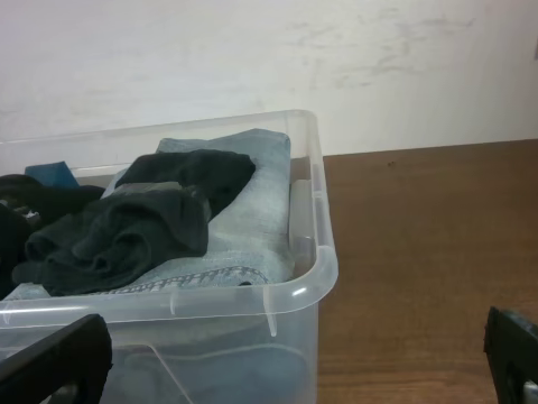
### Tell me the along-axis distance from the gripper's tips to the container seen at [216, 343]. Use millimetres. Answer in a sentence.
Depth-wise, along the approach, the container seen at [216, 343] lies in front of the fingers by 73mm.

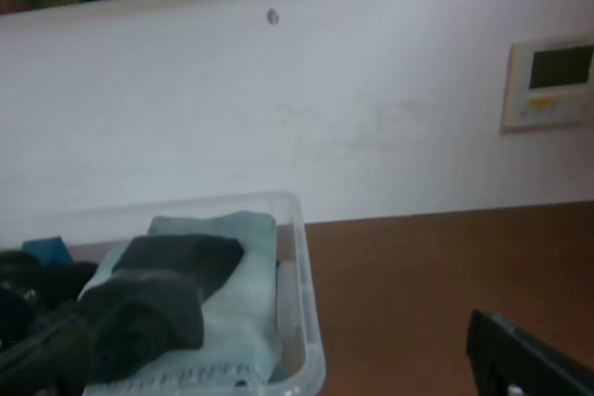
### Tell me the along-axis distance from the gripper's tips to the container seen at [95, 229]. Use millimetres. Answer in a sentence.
Depth-wise, along the approach, the container seen at [95, 229] lies in front of the fingers by 314mm.

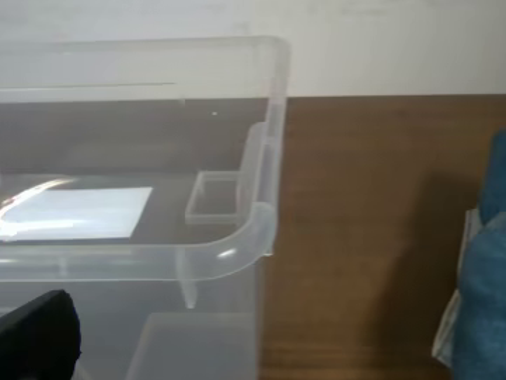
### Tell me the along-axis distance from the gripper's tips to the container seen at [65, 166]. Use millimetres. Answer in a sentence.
Depth-wise, along the approach, the container seen at [65, 166] lies in front of the fingers by 330mm.

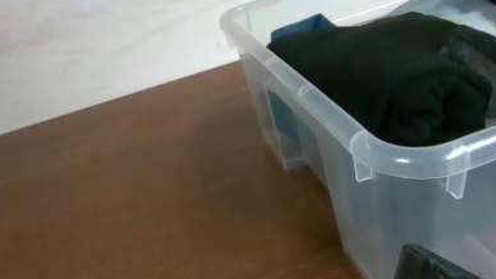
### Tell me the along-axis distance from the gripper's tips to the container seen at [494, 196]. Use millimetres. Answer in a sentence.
Depth-wise, along the approach, the container seen at [494, 196] lies in front of the fingers by 91mm.

